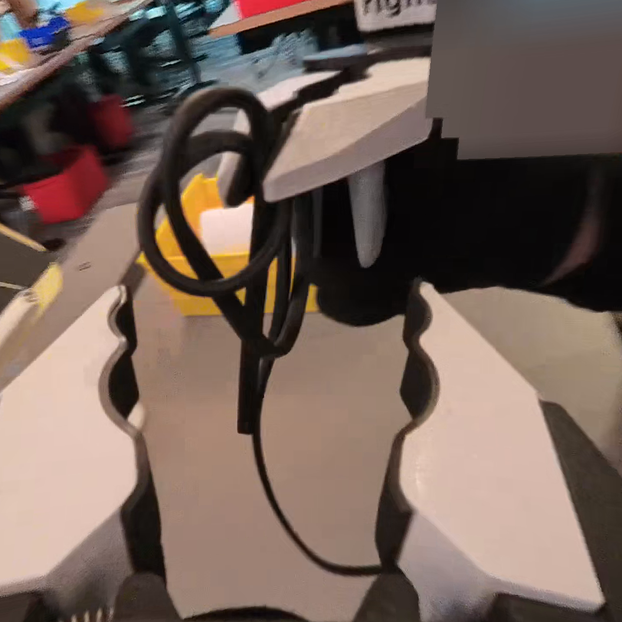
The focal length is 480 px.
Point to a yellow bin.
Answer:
(225, 264)

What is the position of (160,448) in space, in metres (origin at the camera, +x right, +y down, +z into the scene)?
(-0.155, 0.141, 0.467)

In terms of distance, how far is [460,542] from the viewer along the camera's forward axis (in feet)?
0.214

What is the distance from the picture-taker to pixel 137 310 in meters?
0.654

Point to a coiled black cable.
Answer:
(213, 195)

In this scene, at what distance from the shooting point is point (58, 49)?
2.658m

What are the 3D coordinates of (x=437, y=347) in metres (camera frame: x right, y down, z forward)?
(0.027, 0.008, 0.105)

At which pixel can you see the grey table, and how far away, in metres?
(213, 489), 0.422 metres

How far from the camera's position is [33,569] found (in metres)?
0.057

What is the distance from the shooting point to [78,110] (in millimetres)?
3236

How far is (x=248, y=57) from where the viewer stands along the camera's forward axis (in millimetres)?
4481

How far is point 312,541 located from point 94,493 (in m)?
0.343

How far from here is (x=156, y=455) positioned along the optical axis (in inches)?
18.12

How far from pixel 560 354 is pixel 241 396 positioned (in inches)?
15.93

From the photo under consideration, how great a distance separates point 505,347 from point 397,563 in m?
0.440

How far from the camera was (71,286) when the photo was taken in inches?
29.25
